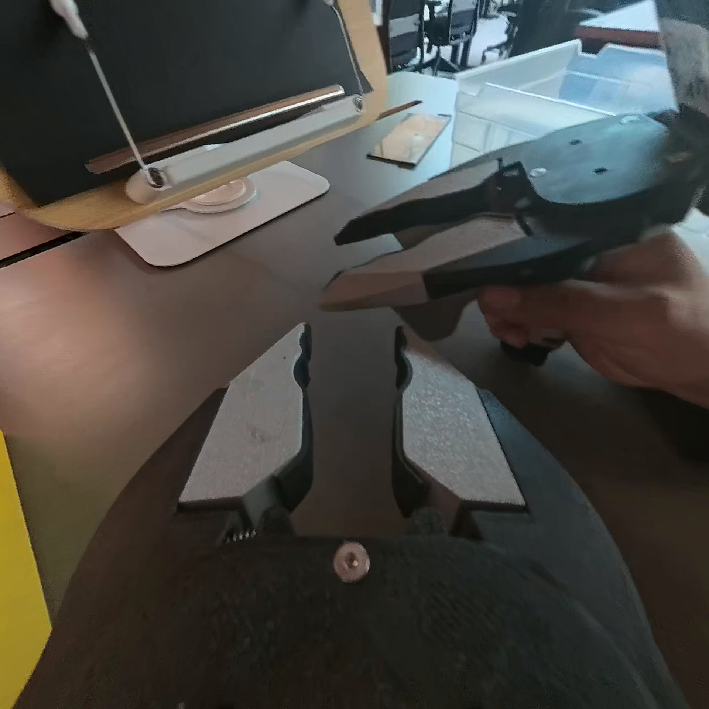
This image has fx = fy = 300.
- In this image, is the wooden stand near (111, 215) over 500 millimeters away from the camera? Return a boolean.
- false
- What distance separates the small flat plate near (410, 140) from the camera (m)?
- ~0.442 meters
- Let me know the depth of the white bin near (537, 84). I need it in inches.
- ~13.6 inches
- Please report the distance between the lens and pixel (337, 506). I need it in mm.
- ~159 millimeters
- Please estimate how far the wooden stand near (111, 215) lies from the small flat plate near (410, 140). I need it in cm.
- ~41.5 centimeters
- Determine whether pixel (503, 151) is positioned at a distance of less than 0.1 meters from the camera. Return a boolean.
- false
